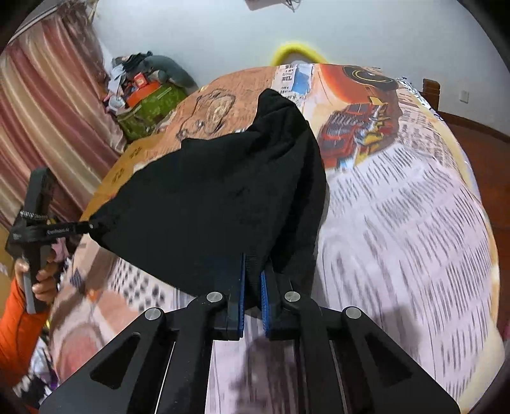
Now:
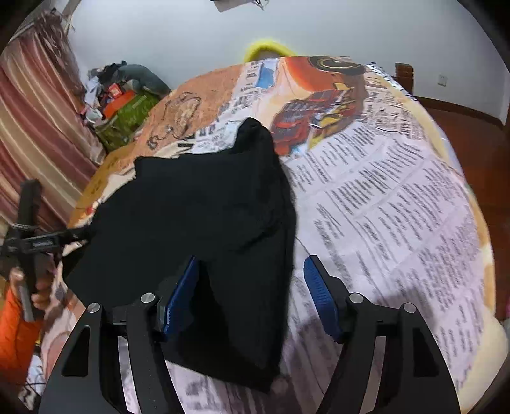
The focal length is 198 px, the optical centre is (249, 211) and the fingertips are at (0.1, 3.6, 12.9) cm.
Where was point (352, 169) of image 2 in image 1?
[393, 188]
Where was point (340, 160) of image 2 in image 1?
[383, 179]
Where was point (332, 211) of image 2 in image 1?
[378, 226]
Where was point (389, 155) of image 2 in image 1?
[425, 179]
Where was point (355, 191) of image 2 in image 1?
[396, 210]
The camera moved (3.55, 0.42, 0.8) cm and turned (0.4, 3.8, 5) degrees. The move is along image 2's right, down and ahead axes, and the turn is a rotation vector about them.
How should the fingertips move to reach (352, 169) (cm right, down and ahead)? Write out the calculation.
Same point in image 1: (393, 188)
Lens distortion: too large to triangulate
Estimated depth ≈ 14.8 cm
Right of the camera ≈ 8.7 cm
Down from the camera ≈ -3.6 cm
From the fingertips = (right, down, depth) − fingertips = (8.7, -3.6, 14.8) − (0.1, 3.6, 12.9) = (8.6, -7.2, 1.9) cm
Between the fingers? no
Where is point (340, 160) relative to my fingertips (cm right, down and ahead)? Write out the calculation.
Same point in image 1: (383, 179)
Lens distortion: too large to triangulate
Estimated depth ≈ 15.7 cm
Right of the camera ≈ 8.0 cm
Down from the camera ≈ -4.5 cm
From the fingertips = (right, down, depth) − fingertips = (8.0, -4.5, 15.7) − (0.1, 3.6, 12.9) = (7.9, -8.1, 2.8) cm
Between the fingers? no
